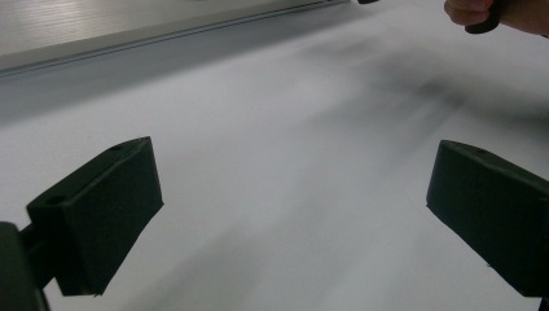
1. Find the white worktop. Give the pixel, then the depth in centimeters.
(x=285, y=130), 19.6 cm
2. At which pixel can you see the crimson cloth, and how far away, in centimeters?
not in the image
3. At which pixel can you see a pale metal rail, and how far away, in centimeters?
(x=149, y=39), 22.6 cm
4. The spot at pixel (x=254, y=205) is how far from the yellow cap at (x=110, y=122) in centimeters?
yellow cap not visible
